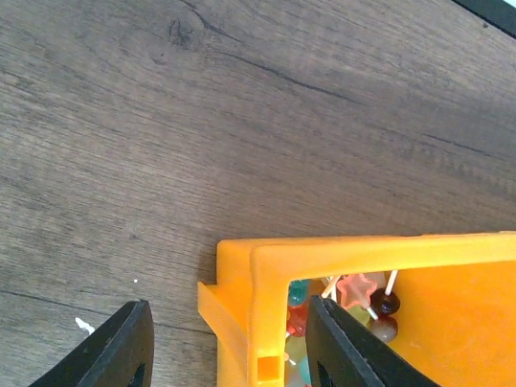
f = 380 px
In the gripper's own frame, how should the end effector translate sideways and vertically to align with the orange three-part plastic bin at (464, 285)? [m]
right: 0.107 and down: 0.042
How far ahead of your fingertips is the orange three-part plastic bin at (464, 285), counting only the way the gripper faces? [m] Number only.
0.063
